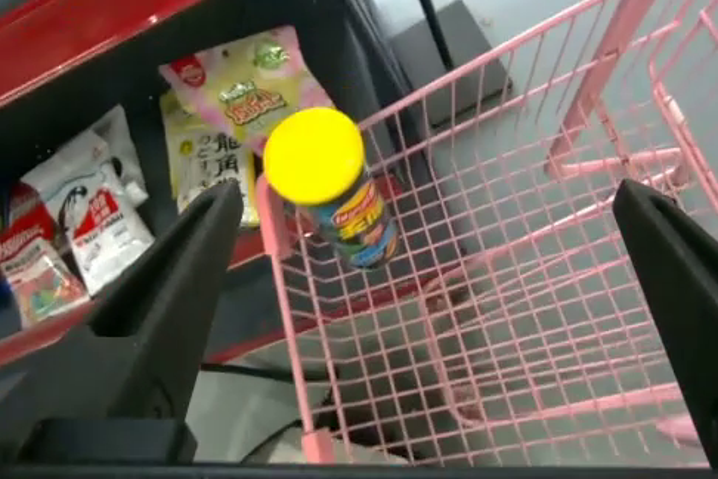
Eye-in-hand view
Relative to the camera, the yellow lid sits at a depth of 33.0 centimetres.
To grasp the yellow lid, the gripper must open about 6.9 centimetres.
